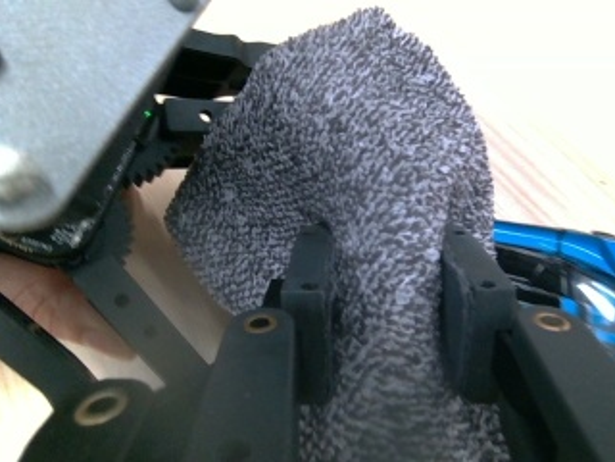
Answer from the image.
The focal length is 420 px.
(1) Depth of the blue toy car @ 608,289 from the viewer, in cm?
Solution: 11.1 centimetres.
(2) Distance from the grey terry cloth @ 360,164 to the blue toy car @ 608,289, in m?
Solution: 0.084 metres.
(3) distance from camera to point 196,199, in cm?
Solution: 10.5 centimetres.
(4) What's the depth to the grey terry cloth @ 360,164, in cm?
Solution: 8.7 centimetres.
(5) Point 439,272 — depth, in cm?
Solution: 8.1 centimetres.
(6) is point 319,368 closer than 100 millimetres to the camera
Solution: Yes.
